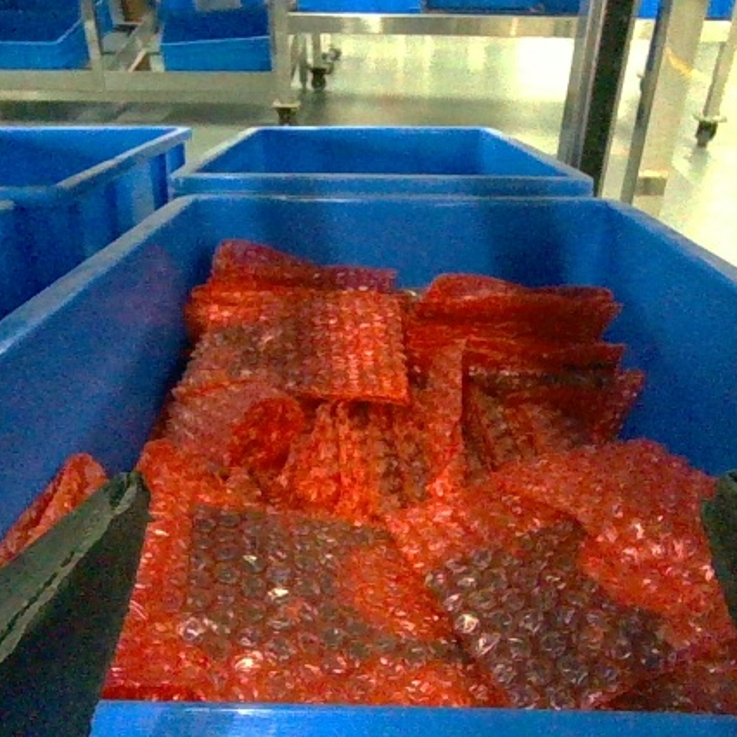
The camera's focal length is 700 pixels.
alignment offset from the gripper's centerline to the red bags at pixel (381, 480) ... left by 0.001 meters; down by 0.160 meters
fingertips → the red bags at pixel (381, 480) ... 0.241 meters
